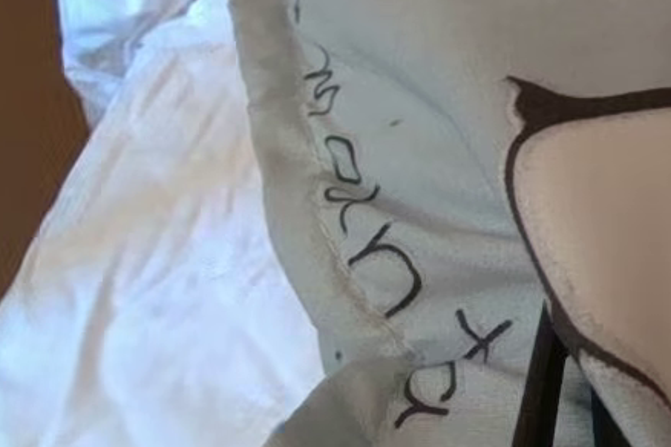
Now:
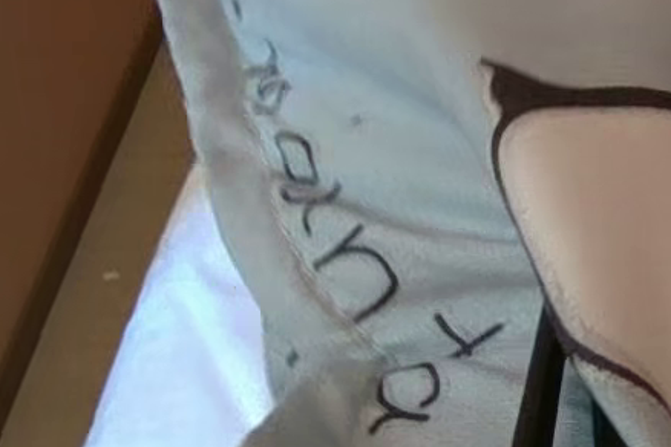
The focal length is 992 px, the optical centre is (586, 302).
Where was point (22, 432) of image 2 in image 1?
out of view
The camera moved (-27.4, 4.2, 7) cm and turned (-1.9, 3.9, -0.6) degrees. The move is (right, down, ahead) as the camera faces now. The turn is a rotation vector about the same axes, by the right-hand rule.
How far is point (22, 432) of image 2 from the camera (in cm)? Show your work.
In image 1: out of view, so can't triangulate
Estimated depth ≈ 147.2 cm
